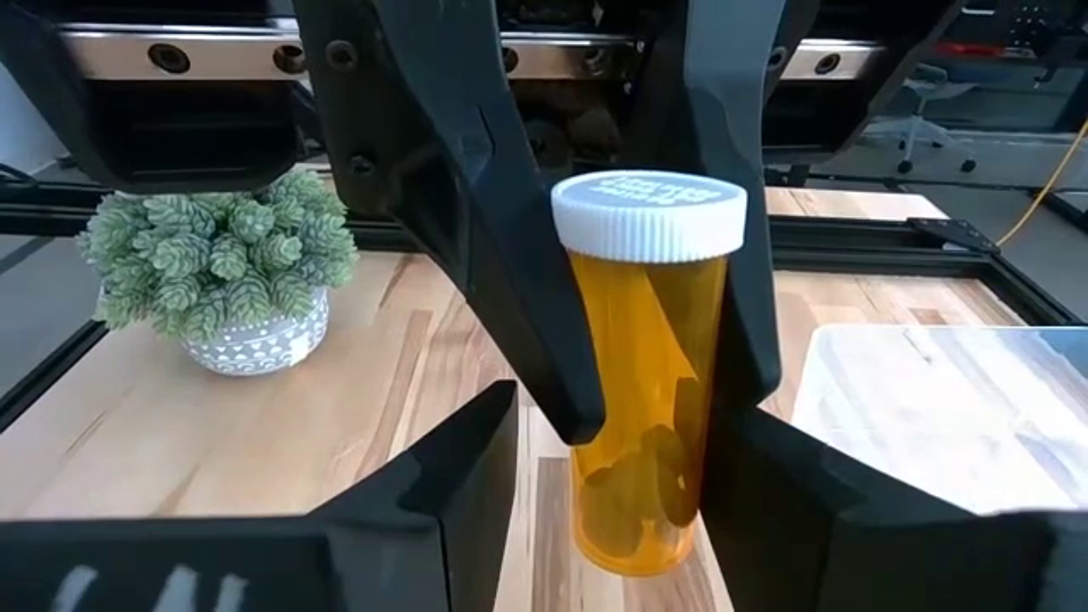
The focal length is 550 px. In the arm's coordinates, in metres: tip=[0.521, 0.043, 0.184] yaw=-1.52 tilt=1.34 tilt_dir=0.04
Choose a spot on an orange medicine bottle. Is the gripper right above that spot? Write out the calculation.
Orange medicine bottle: pixel (648, 223)
Where the gripper would land: (611, 399)
Offset right in the image ≈ -0.002 m
Offset up in the image ≈ -0.018 m (measured parallel to the ground, though from here the point appears above the landing spot)
Image right, in the arm's axes = (cos(yaw), sin(yaw)) = (cos(-1.52), sin(-1.52)) = (0.051, -0.999)
Image up, in the arm's axes = (-sin(yaw), cos(yaw)) = (0.999, 0.051)
Move = offset right · image right + offset up · image up = -0.002 · (0.051, -0.999) + (-0.018) · (0.999, 0.051) = (-0.018, 0.001) m
Goal = tip + move = (0.521, 0.043) + (-0.018, 0.001) = (0.503, 0.044) m
Length of the move = √((-0.018)² + 0.001²) = 0.018 m
Lined up (within 0.02 m)? 0.018 < 0.02, so yes
